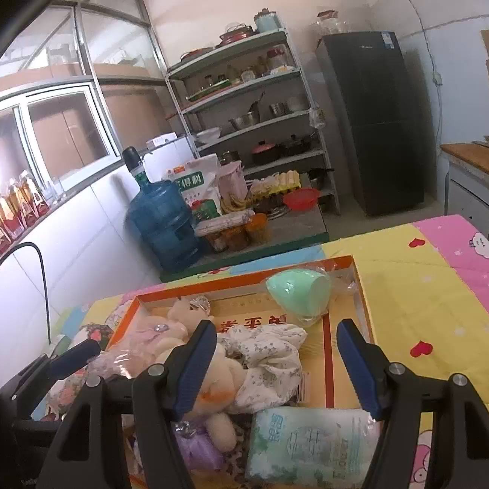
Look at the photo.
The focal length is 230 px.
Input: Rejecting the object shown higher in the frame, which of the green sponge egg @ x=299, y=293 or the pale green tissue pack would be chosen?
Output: the pale green tissue pack
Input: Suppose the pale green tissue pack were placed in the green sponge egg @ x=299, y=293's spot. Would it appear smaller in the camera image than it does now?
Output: yes
